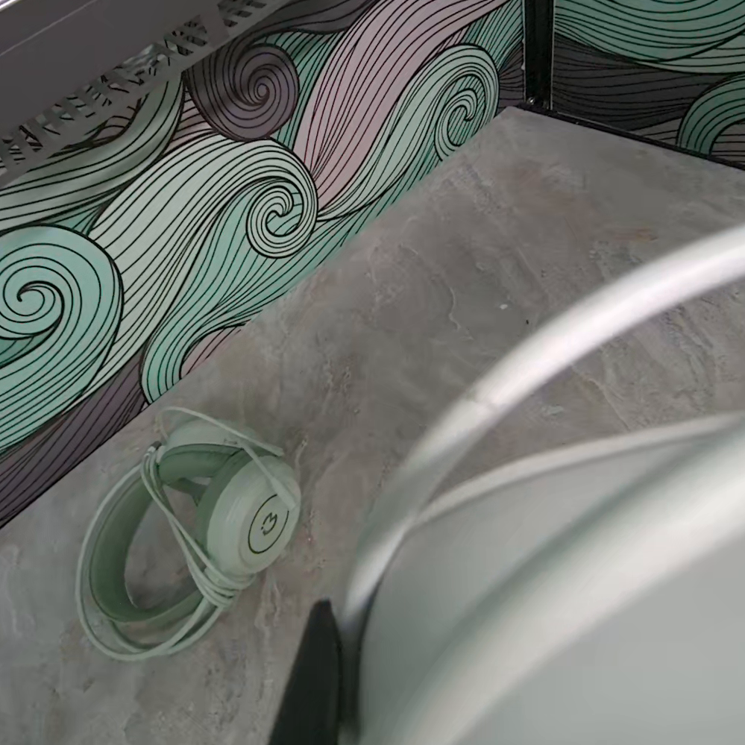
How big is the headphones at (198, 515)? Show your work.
Physical span ≈ 23.9 cm
Endpoints: (109, 655), (252, 433)
Span in the image = √((252 − 109)² + (655 − 433)²) = 264 px
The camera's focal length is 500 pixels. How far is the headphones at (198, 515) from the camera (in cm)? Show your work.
Depth = focal length × physical span ÷ span in the image = 500 × 23.9 ÷ 264 = 45.3 cm
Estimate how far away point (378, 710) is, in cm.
6.3
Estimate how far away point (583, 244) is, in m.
0.601
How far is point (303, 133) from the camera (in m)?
0.642
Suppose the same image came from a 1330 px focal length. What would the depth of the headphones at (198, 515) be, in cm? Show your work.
Depth = focal length × physical span ÷ span in the image = 1330 × 23.9 ÷ 264 = 120.4 cm
